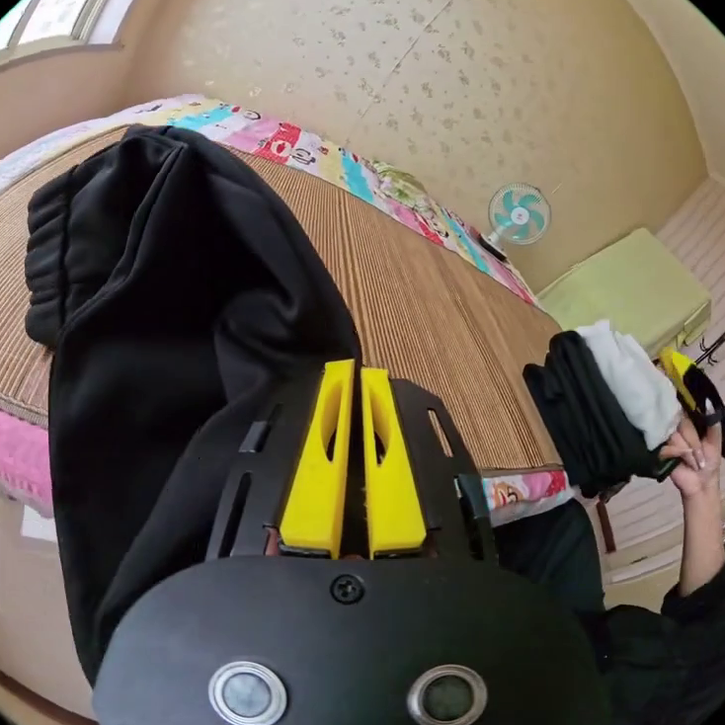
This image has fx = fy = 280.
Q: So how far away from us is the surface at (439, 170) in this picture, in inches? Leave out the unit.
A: 48.2
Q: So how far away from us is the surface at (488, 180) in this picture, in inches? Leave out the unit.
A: 49.5
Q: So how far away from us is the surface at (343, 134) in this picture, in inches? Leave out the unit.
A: 42.2
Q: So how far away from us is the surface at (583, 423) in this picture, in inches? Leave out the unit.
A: 17.3
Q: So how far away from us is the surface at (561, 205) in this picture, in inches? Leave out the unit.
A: 52.7
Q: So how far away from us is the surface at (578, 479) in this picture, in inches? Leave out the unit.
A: 16.7
